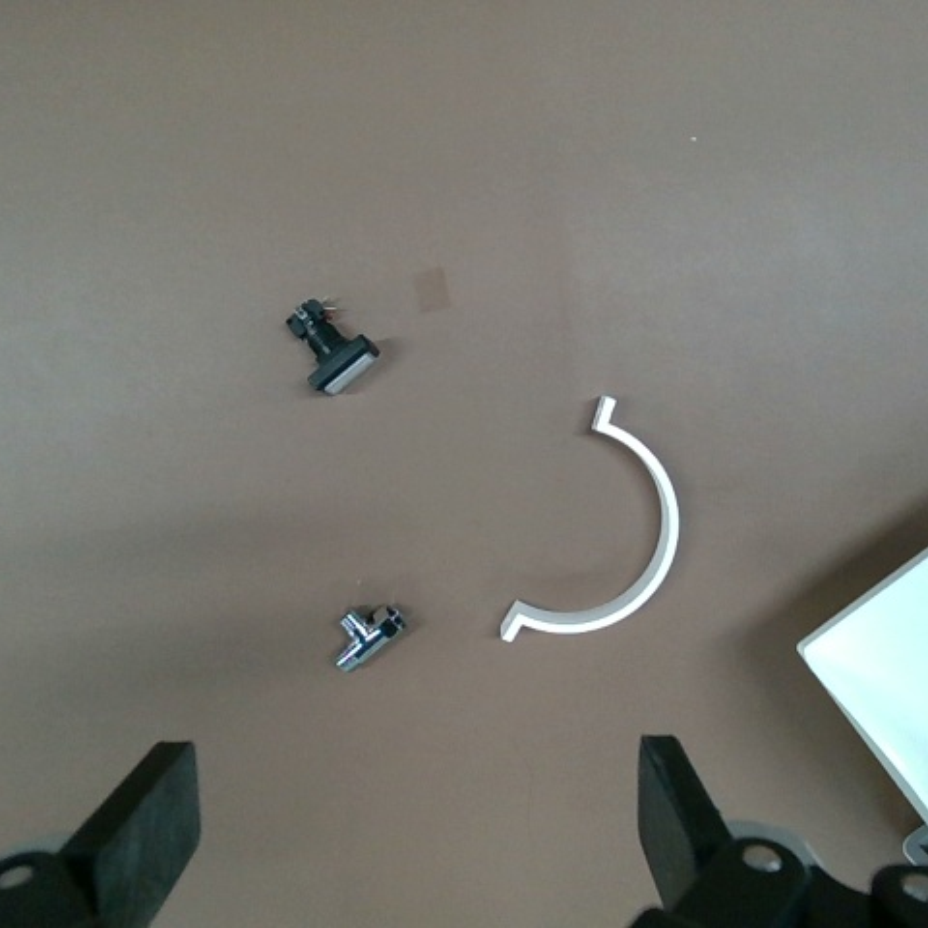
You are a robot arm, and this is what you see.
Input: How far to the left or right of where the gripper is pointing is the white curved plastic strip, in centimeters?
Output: 4.9 cm right
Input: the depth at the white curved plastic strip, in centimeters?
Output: 55.8 cm
